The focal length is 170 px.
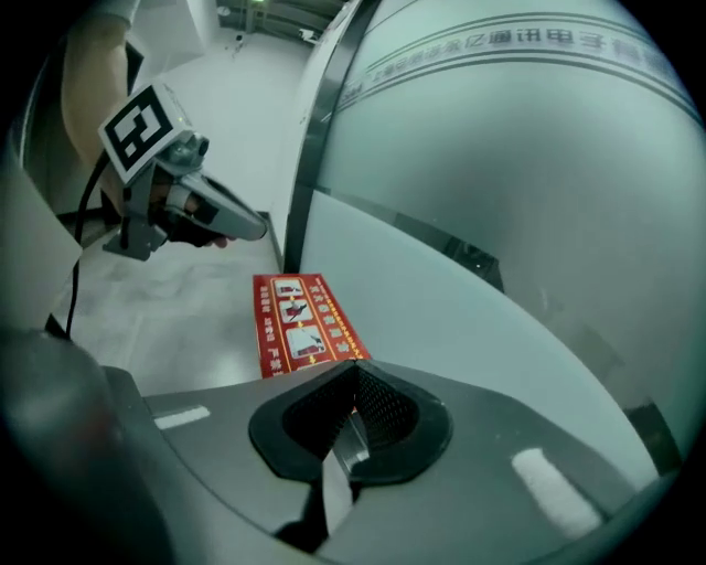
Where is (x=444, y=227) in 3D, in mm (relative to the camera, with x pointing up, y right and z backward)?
(94, 163, -275)

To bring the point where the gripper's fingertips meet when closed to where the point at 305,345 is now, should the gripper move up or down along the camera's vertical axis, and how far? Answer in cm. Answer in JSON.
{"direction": "down", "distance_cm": 6.6}

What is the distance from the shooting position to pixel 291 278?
42.6cm

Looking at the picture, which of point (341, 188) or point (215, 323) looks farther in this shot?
point (215, 323)

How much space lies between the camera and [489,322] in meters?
0.209

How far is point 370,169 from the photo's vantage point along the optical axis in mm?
448

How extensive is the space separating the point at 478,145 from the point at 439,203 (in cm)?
12.9

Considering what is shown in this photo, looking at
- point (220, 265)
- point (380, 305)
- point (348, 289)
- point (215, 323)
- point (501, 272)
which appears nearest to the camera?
point (501, 272)

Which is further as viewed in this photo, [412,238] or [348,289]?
[348,289]

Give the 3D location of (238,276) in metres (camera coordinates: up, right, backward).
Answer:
(0.025, -0.988, -1.248)

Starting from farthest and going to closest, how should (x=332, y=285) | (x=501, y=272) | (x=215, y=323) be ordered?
(x=215, y=323), (x=332, y=285), (x=501, y=272)

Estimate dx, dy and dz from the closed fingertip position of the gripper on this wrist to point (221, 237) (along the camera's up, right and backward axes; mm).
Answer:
(102, -151, -56)

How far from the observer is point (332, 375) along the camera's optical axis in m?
0.086

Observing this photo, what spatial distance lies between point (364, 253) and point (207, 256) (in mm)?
1762

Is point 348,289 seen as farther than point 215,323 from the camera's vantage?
No

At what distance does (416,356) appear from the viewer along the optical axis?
1.062 ft

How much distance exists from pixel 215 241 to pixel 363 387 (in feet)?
0.702

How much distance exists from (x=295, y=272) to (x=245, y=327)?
48.6 centimetres

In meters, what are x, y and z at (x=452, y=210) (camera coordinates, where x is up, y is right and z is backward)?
(0.123, 0.174, -0.257)

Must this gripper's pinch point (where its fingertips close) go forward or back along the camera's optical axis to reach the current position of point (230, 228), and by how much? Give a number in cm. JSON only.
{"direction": "forward", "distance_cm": 2.7}

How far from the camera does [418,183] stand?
0.313m

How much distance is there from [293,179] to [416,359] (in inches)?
40.16

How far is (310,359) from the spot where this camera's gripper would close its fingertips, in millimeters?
184

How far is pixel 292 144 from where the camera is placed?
3.874 feet

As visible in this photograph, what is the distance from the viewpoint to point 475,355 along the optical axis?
0.220m

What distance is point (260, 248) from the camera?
68.53 inches

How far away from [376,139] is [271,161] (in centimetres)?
243.3
